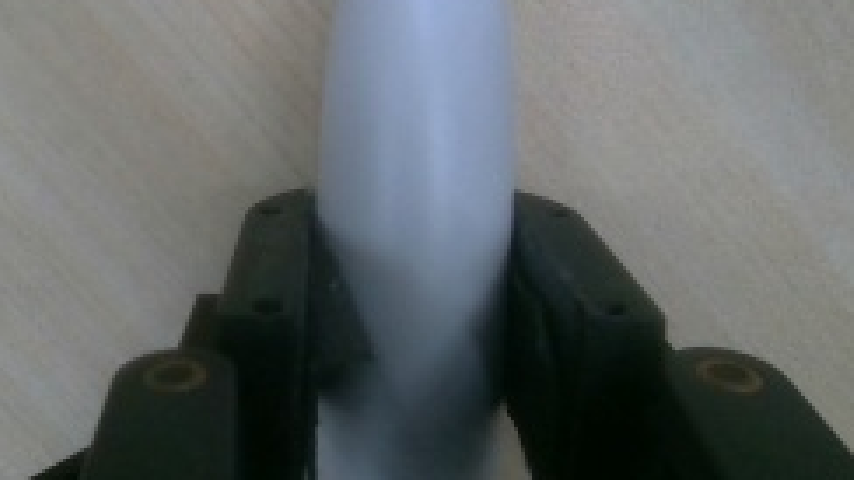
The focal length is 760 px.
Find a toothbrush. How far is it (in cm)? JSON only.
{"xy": [414, 187], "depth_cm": 8.1}
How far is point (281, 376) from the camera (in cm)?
7.2
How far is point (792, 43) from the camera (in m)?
0.11
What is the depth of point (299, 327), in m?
0.07
